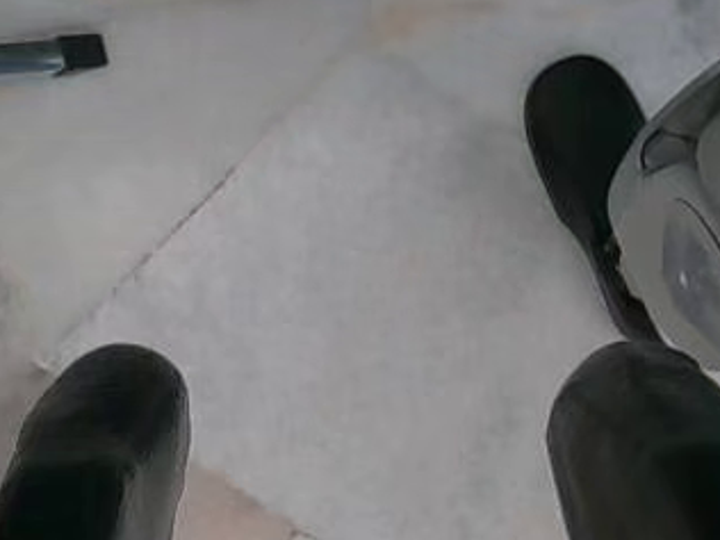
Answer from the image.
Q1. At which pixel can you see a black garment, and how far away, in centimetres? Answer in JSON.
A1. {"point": null, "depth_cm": null}

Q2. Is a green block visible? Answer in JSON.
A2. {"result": false}

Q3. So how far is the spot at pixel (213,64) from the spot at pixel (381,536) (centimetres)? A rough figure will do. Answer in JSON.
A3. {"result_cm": 34}

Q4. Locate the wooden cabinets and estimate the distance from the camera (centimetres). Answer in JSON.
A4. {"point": null, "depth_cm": null}

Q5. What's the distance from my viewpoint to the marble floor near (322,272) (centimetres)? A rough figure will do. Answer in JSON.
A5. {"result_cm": 62}

